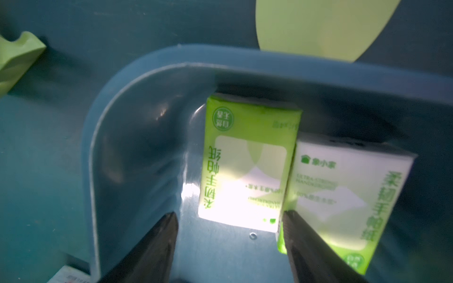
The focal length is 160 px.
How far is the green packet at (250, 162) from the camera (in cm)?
8.8
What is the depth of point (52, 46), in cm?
12.7
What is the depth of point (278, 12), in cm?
9.1
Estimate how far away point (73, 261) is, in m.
0.189
